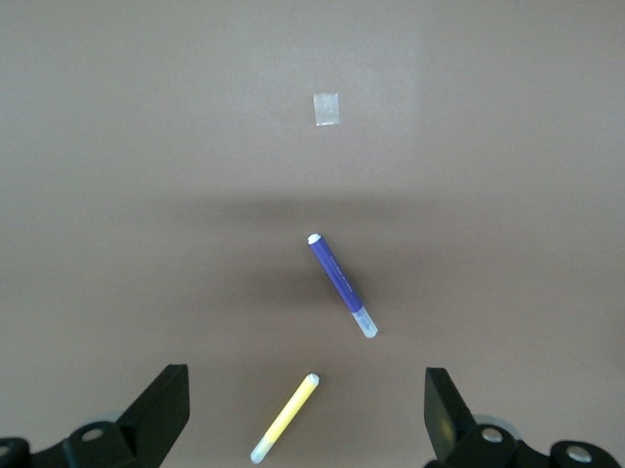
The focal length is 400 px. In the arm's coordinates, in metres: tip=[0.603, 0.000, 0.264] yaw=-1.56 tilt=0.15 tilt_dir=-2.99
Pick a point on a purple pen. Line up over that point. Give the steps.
Purple pen: at (320, 246)
Where the gripper would land: (317, 225)
Error right in the image ~ 0.002 m
Error up in the image ~ -0.022 m
Image right, in the arm's axes = (cos(yaw), sin(yaw)) = (cos(-1.56), sin(-1.56)) = (0.011, -1.000)
Image up, in the arm's axes = (-sin(yaw), cos(yaw)) = (1.000, 0.011)
Move = error right * image right + error up * image up = 0.002 * (0.011, -1.000) + (-0.022) * (1.000, 0.011) = (-0.022, -0.002) m
Target = tip + move = (0.603, 0.000) + (-0.022, -0.002) = (0.581, -0.002) m
Length of the move = sqrt((-0.022)**2 + (-0.002)**2) = 0.022 m
Lined up before the move (within 0.02 m)? 0.022 >= 0.02, so no
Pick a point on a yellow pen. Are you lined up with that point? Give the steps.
Yellow pen: at (303, 391)
Where the gripper would land: (317, 225)
Error right in the image ~ -0.022 m
Error up in the image ~ -0.192 m
Image right, in the arm's axes = (cos(yaw), sin(yaw)) = (cos(-1.56), sin(-1.56)) = (0.011, -1.000)
Image up, in the arm's axes = (-sin(yaw), cos(yaw)) = (1.000, 0.011)
Move = error right * image right + error up * image up = -0.022 * (0.011, -1.000) + (-0.192) * (1.000, 0.011) = (-0.192, 0.020) m
Target = tip + move = (0.603, 0.000) + (-0.192, 0.020) = (0.411, 0.020) m
Length of the move = sqrt((-0.192)**2 + 0.020**2) = 0.193 m
Lined up (within 0.02 m)? 0.193 >= 0.02, so no
